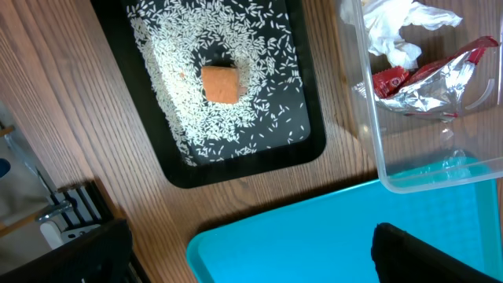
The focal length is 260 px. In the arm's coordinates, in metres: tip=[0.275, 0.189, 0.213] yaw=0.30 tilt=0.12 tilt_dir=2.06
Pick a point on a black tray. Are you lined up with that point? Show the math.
Black tray: at (185, 176)
Where the gripper would land: (256, 109)
Offset right in the image ≈ -0.085 m
Offset up in the image ≈ -0.083 m
Image right, in the arm's axes = (cos(yaw), sin(yaw)) = (cos(0.30), sin(0.30)) = (0.955, 0.296)
Image up, in the arm's axes = (-sin(yaw), cos(yaw)) = (-0.296, 0.955)
Move = offset right × image right + offset up × image up = -0.085 × (0.955, 0.296) + (-0.083) × (-0.296, 0.955) = (-0.057, -0.104) m
Goal = tip + move = (0.275, 0.189) + (-0.057, -0.104) = (0.218, 0.085) m
Distance to move = √((-0.057)² + (-0.104)²) = 0.119 m
Lined up (within 0.02 m)? 0.119 ≥ 0.02, so no
